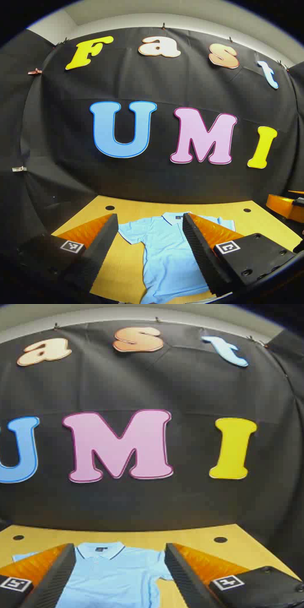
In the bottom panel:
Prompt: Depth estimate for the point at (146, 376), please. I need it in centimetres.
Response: About 51.2 cm from the camera.

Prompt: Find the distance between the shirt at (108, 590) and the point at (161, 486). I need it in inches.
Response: It comes to 17.6 in.

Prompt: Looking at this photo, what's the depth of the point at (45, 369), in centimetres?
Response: About 45.1 cm from the camera.

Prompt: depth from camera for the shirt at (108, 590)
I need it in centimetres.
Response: 32.6 cm or so.

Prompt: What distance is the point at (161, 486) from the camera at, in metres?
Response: I'd estimate 0.644 m.

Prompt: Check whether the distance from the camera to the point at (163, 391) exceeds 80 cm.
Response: No

